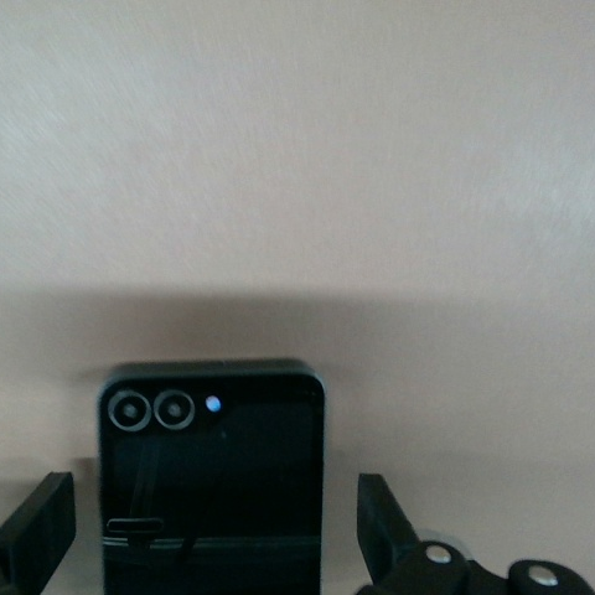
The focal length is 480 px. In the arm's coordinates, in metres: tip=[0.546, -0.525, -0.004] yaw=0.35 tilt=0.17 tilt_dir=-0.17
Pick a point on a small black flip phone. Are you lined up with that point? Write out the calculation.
Small black flip phone: pixel (212, 428)
Where the gripper would land: (216, 484)
Gap right in the image ≈ -0.001 m
Gap up in the image ≈ 0.026 m
Image right, in the arm's axes = (cos(yaw), sin(yaw)) = (cos(0.35), sin(0.35)) = (0.939, 0.343)
Image up, in the arm's axes = (-sin(yaw), cos(yaw)) = (-0.343, 0.939)
Move = gap right * image right + gap up * image up = -0.001 * (0.939, 0.343) + 0.026 * (-0.343, 0.939) = (-0.010, 0.024) m
Target = tip + move = (0.546, -0.525) + (-0.010, 0.024) = (0.536, -0.501) m
Length of the move = sqrt((-0.010)^2 + 0.024^2) = 0.026 m
Lined up (within 0.02 m)? 0.026 >= 0.02, so no
